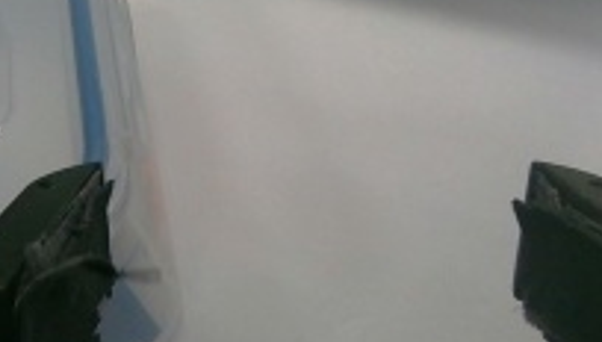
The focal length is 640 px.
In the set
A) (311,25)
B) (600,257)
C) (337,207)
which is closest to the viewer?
(600,257)

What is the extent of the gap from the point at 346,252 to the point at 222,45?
10.1cm

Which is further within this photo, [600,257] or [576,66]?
[576,66]

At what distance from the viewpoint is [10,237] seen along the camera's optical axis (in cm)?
7.3

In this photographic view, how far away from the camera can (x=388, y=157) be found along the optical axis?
0.641 feet

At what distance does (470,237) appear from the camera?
17.5 centimetres

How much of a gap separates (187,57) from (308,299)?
11.0cm

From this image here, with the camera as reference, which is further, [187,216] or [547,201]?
[187,216]

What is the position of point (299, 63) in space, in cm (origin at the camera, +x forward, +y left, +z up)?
(22.6, 0.1, 3.8)

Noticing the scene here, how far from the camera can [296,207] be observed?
0.620 feet

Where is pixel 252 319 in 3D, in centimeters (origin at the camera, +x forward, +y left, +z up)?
(17.0, 1.3, -3.9)

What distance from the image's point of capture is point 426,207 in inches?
7.18

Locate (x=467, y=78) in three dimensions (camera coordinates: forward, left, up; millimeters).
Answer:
(209, -53, 30)

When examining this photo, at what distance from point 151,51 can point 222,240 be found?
0.305 feet

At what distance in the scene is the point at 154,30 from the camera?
9.80 inches

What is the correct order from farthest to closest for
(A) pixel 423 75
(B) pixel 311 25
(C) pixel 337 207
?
(B) pixel 311 25 → (A) pixel 423 75 → (C) pixel 337 207

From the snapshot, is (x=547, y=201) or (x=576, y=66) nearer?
(x=547, y=201)

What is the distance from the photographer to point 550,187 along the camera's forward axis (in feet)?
0.317

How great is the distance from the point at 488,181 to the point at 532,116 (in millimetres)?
28

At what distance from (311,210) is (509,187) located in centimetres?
5.6

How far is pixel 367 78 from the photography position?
0.710 feet

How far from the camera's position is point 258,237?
18.5 cm
